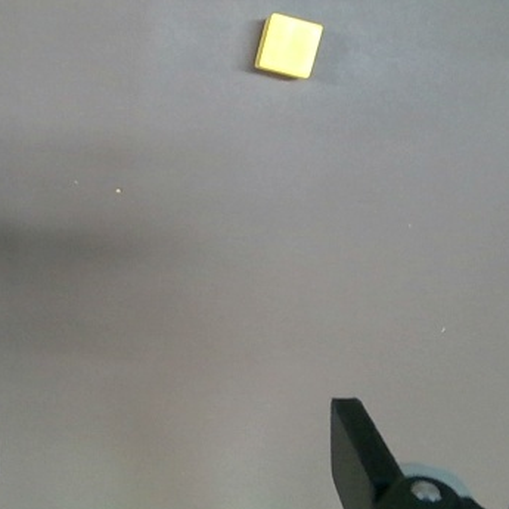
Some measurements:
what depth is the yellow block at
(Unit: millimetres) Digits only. 526
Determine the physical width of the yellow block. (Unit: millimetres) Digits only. 51
